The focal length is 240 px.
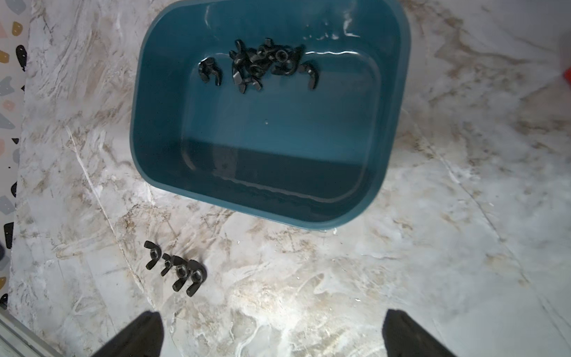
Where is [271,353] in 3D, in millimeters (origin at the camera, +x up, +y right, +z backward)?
(-172, -15, -241)

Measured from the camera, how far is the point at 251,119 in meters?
0.257

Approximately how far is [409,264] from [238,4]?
250 mm

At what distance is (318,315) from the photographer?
226 mm

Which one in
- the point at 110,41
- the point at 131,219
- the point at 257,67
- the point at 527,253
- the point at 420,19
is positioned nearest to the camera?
the point at 527,253

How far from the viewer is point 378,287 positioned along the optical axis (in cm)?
20.9

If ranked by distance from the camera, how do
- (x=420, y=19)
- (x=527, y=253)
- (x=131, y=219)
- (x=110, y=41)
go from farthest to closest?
1. (x=110, y=41)
2. (x=131, y=219)
3. (x=420, y=19)
4. (x=527, y=253)

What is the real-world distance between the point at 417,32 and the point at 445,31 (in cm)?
2.0

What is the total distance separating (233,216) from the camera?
10.36 inches

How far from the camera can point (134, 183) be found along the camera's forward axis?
1.049 feet

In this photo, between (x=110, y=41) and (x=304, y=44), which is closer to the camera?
(x=304, y=44)

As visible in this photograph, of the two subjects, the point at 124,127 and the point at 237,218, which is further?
the point at 124,127

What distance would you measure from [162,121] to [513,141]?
0.315 meters

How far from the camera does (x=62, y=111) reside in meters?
0.386

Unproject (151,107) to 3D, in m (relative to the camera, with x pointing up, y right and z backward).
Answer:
(0.069, -0.142, -0.243)

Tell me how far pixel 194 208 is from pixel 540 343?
32.3 centimetres

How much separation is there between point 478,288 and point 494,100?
135 mm

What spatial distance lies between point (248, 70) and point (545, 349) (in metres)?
0.323

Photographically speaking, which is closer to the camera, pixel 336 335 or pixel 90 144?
pixel 336 335

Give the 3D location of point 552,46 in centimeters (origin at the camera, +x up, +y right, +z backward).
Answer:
(8.6, 18.8, -17.9)

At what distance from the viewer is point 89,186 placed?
0.354 m

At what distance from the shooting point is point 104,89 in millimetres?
348

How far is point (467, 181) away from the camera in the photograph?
192 millimetres
